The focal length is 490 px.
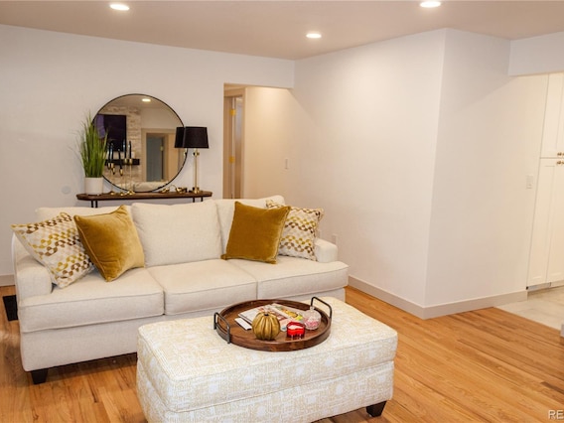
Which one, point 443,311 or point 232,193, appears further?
point 232,193

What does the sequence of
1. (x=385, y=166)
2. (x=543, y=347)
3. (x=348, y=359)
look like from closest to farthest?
(x=348, y=359), (x=543, y=347), (x=385, y=166)

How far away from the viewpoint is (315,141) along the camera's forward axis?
5.41 meters

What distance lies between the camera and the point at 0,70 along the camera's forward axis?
4393 millimetres

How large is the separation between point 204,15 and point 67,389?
270cm

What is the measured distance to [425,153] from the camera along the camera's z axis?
396 centimetres

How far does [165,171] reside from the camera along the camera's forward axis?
5191 millimetres

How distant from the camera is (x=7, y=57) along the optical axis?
4.39 m

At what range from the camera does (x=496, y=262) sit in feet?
14.4

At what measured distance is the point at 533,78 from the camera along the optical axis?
4.26 metres

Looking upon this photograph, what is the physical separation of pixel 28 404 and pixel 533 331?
3589 millimetres

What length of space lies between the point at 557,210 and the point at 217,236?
11.0 feet

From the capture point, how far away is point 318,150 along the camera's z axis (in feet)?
17.6

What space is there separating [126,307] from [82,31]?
9.29 feet

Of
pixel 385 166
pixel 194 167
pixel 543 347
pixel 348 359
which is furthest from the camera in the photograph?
pixel 194 167

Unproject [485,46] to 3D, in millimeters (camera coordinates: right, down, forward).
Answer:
(1676, -1365, 3968)

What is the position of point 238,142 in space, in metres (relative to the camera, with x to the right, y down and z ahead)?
(-0.68, -1.08, 7.63)

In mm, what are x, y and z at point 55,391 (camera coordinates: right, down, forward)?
(-1266, 1007, 2750)

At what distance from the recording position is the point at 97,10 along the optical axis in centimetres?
367

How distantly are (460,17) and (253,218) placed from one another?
6.85ft

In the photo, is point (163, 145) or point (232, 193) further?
point (232, 193)

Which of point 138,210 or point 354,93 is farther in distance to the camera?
point 354,93

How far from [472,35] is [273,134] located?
2.96m
